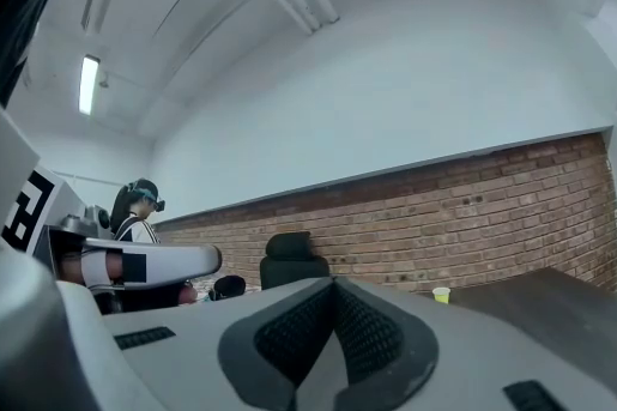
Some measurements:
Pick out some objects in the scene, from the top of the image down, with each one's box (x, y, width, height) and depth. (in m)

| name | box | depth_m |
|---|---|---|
| black office chair | [260, 231, 69, 59] | 1.001 |
| black office chair | [210, 276, 36, 25] | 0.913 |
| yellow-green cup | [432, 288, 18, 16] | 0.602 |

